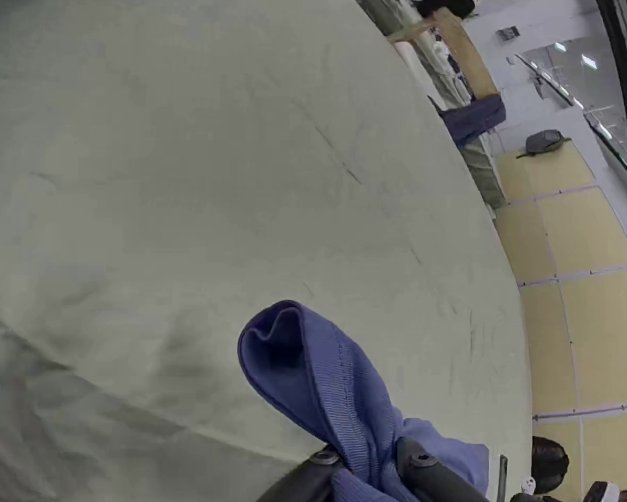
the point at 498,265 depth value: 98.3 cm
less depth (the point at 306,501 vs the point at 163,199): the point at 306,501
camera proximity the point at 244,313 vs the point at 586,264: the point at 244,313
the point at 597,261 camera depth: 147.5 cm
